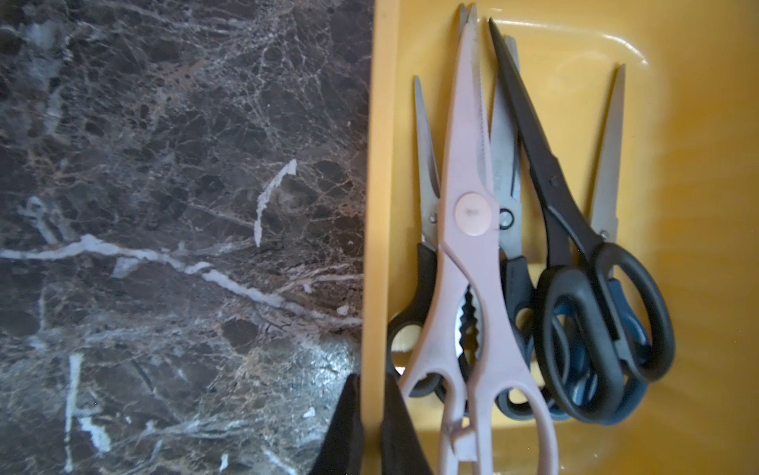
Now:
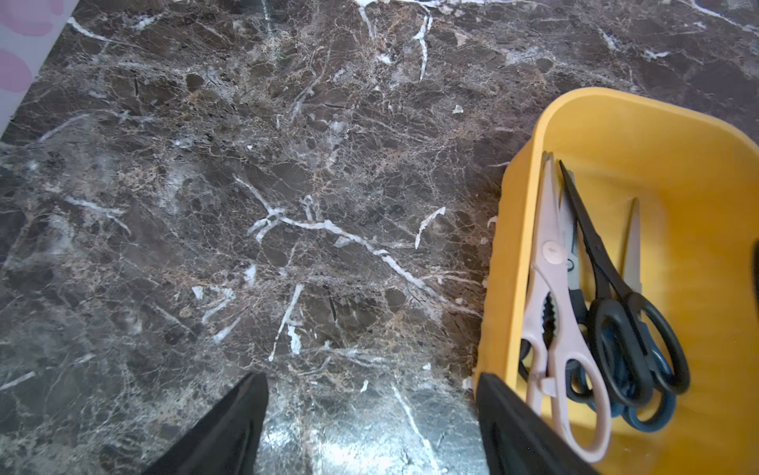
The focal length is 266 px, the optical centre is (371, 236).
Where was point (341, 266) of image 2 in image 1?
[137, 308]
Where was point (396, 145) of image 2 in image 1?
[177, 53]
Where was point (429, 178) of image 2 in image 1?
[255, 109]
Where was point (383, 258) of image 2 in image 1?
[205, 276]
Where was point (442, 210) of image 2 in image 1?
[292, 167]
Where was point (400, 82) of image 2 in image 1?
out of view
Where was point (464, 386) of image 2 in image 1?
hidden
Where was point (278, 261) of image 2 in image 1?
[23, 328]
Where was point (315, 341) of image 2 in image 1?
[131, 427]
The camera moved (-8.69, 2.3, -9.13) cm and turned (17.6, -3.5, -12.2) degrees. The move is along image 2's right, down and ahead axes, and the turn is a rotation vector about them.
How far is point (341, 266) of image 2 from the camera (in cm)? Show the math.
In image 1: (137, 308)
Lens distortion: small
With the camera's turn undone = (137, 308) rotated by (-17.6, 3.5, 12.2) degrees = (123, 343)
Parallax in x = 123 - 341 = -218 px
Pixels from centre = 123 - 371 = -248 px
Depth = (focal length * move right - pixels from centre * move ahead) / parallax = (266 * (-8.69) - (-248) * (-9.13)) / (-218) = (-2311.54 - 2264.24) / (-218) = -4575.78 / (-218) = 21.0 cm
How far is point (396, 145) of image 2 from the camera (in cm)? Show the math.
In image 1: (177, 53)
Lens distortion: small, but non-square pixels can throw off triangulation
Estimated depth: about 23.4 cm
